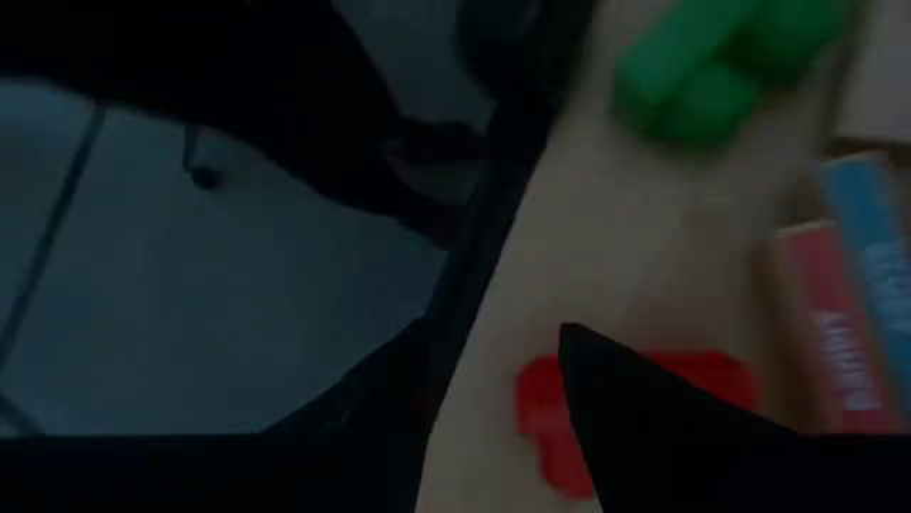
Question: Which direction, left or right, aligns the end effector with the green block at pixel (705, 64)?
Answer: right

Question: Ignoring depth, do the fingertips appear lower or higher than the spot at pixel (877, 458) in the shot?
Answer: Higher.

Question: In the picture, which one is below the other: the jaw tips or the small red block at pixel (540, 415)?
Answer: The small red block at pixel (540, 415).

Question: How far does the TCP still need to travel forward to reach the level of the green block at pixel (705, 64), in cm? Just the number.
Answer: 5

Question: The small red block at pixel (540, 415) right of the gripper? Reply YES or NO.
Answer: YES.

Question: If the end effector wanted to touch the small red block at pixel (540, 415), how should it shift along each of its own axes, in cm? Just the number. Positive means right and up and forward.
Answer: (1, -4, 1)

